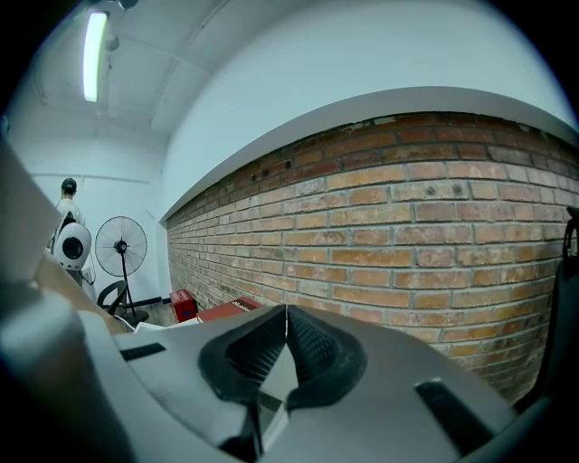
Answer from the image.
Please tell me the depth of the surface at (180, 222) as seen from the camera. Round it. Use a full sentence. The range from the camera to the surface at (180, 222) is 1.28m.
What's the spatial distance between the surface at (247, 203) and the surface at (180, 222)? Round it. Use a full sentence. The actual distance between the surface at (247, 203) and the surface at (180, 222) is close to 1.20m.
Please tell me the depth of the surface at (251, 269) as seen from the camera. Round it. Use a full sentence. The distance from the camera to the surface at (251, 269) is 0.61m.
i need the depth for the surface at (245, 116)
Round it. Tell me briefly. The surface at (245, 116) appears at a camera distance of 0.44m.
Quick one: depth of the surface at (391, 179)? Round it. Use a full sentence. The distance between the lens and the surface at (391, 179) is 0.31m.
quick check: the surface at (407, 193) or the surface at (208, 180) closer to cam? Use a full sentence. Comparing the surface at (407, 193) and the surface at (208, 180), the smaller distance from the camera belongs to the surface at (407, 193).
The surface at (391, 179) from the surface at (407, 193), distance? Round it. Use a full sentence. Between the surface at (391, 179) and the surface at (407, 193), the distance is 0.06m.
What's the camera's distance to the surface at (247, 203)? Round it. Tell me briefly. The surface at (247, 203) lies at roughly 0.62m from the camera.
